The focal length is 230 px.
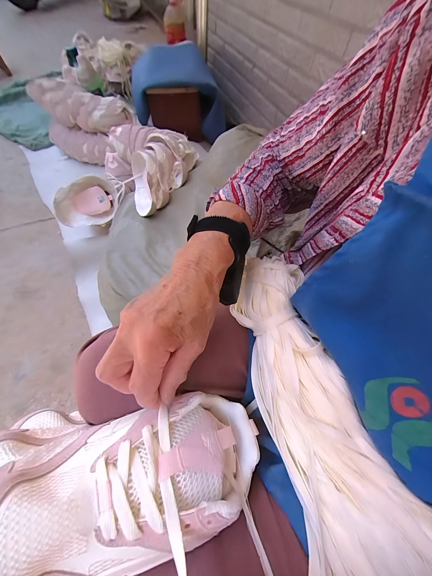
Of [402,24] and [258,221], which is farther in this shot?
[258,221]

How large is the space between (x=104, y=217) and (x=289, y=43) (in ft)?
2.928

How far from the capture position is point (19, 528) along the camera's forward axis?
13.0 centimetres

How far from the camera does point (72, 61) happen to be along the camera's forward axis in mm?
1214

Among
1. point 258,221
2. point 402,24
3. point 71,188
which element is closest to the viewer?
point 402,24

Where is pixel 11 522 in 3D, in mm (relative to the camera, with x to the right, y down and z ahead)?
(-113, 130, 130)

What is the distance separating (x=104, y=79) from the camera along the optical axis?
1.703m

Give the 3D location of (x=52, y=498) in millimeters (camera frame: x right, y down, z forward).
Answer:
(-102, 131, 146)

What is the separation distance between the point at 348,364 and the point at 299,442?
86 mm

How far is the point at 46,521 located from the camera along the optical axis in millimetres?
136

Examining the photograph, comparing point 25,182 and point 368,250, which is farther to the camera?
point 25,182

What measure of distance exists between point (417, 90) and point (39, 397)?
88.4cm

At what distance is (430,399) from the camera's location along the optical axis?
0.595 feet

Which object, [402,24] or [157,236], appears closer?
[402,24]

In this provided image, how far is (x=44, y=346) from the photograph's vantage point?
27.98 inches

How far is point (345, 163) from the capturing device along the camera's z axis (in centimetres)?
20.4

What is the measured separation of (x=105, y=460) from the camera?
168mm

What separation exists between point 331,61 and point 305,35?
0.226 m

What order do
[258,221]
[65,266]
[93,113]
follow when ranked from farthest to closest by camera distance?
[93,113]
[65,266]
[258,221]

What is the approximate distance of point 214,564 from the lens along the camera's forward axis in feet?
0.562

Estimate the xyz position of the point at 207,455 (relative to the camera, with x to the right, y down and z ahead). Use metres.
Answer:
(-0.007, 0.135, 0.190)

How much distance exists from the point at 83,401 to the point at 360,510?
0.255 meters

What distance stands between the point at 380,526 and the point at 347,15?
1012mm
